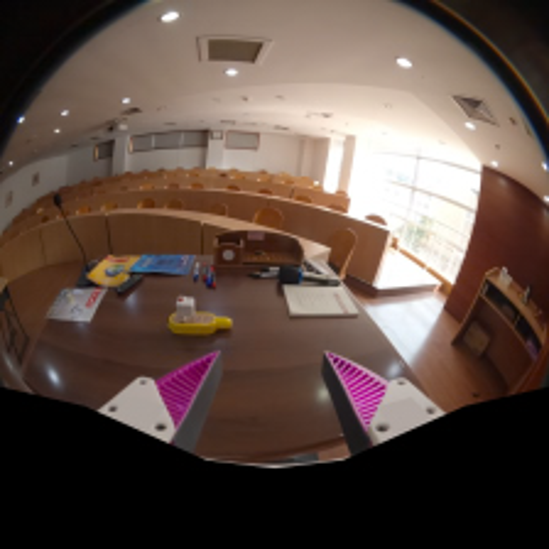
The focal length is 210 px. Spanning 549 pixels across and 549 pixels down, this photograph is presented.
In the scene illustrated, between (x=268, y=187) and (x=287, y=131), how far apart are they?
9.464 ft

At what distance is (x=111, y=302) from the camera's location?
58.3cm

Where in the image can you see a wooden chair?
(341, 251)

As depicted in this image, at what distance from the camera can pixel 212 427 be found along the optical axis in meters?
0.32

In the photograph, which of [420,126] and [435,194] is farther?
[435,194]

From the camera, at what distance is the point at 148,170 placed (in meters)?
5.75

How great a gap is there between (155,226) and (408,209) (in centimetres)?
503.5

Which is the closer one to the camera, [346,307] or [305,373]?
[305,373]

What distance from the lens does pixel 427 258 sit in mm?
3729

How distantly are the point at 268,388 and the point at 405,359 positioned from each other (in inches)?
77.24

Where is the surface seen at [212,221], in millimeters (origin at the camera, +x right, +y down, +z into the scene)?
(-661, -545, 2148)

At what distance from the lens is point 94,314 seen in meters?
0.51

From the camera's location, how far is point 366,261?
275.0 centimetres

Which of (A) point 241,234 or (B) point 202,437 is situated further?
(A) point 241,234

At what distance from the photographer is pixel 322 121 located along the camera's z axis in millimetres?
3612

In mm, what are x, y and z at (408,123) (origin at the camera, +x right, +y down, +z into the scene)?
(1971, -2217, 2060)

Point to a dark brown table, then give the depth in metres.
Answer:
[270, 349], 0.546 metres

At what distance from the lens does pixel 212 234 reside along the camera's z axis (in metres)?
2.10

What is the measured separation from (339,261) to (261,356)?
204.3cm
